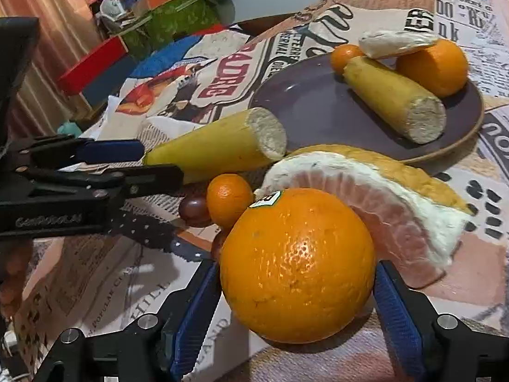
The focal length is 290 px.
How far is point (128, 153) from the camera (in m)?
0.20
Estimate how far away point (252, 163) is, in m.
0.16
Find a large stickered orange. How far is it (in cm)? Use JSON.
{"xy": [296, 266], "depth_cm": 9.3}
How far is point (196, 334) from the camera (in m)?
0.08
